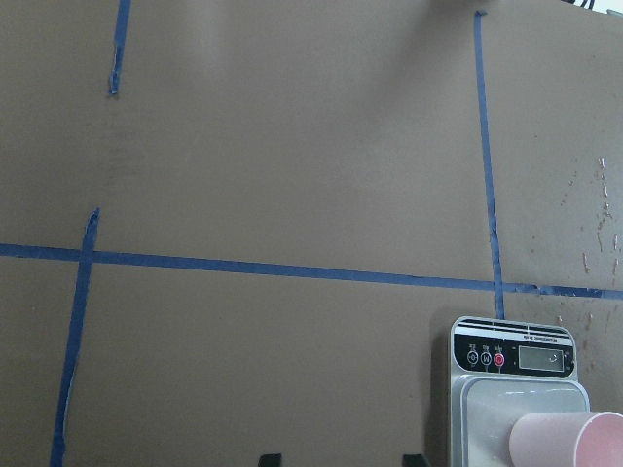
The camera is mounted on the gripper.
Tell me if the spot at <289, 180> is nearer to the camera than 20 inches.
Yep

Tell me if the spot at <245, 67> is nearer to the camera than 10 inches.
Nope

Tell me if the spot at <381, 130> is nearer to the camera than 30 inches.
Yep

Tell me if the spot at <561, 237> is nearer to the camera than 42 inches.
Yep

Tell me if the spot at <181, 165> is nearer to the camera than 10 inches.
Nope

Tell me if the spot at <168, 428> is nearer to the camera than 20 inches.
Yep

